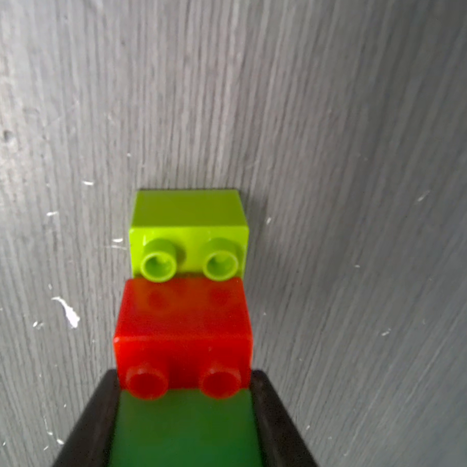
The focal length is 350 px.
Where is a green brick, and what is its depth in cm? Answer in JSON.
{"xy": [184, 445], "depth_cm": 7.1}
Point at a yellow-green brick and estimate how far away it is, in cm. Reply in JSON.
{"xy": [187, 220], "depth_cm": 9.0}
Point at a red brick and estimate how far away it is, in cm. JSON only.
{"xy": [182, 331], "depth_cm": 7.7}
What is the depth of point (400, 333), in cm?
14.2
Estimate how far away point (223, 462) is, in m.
0.068
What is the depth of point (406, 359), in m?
0.151
